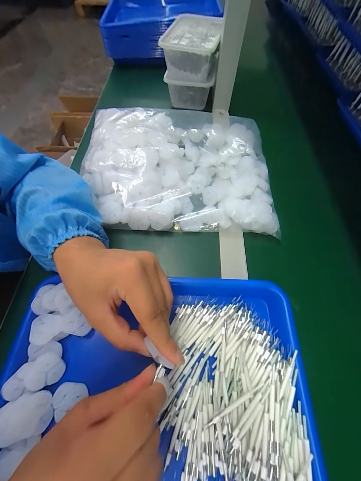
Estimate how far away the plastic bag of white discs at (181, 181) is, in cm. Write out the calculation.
Endpoints: (81, 166), (269, 176)
True size: about 35.0 cm
Size in pixels = sqrt((269 - 81)^2 + (176 - 166)^2) = 188 px
Focal length: about 190 px
Depth = focal length * true size / size in pixels = 190 * 35.0 / 188 = 35.4 cm
